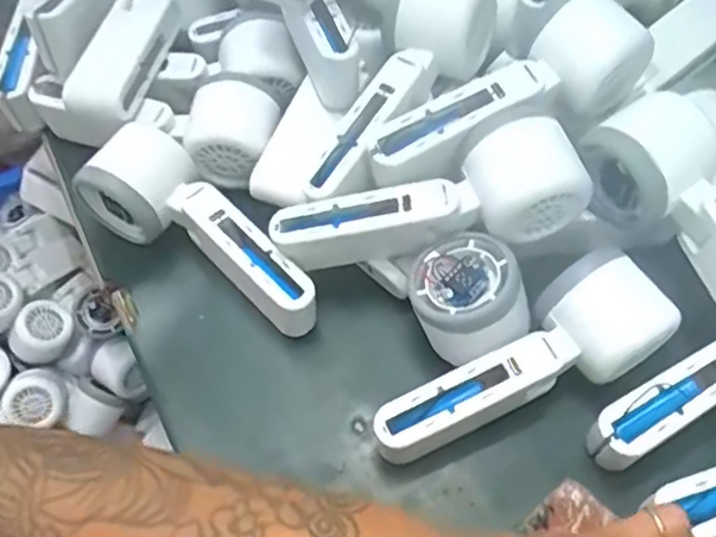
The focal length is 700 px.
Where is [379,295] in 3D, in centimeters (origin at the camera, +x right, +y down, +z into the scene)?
(1.3, 1.6, 40.8)

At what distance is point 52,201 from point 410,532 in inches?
27.74

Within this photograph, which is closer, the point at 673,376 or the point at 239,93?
the point at 673,376

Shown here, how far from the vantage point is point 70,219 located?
0.821 m

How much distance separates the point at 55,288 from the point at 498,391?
0.583 meters

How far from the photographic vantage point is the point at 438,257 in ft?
1.221

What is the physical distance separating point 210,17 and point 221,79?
89 millimetres

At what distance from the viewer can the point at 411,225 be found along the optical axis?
0.359 meters

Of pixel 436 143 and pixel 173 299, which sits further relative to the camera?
pixel 173 299

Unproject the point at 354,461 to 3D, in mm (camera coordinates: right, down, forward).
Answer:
(-2, 103, 373)

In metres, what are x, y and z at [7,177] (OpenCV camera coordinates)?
(-0.434, -0.113, 0.863)

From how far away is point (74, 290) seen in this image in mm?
778

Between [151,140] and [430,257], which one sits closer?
[430,257]

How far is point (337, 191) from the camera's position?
1.238ft

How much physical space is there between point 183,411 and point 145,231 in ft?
0.365

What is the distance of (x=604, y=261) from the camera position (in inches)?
14.11

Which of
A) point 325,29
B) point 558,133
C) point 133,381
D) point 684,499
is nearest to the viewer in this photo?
point 684,499

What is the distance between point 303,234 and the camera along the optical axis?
369 millimetres

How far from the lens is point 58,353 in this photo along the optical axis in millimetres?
747

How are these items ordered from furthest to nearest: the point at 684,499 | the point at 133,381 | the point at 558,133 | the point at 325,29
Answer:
the point at 133,381 > the point at 325,29 > the point at 558,133 > the point at 684,499

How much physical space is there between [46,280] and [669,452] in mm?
653

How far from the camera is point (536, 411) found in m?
0.375

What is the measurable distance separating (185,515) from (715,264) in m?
0.275
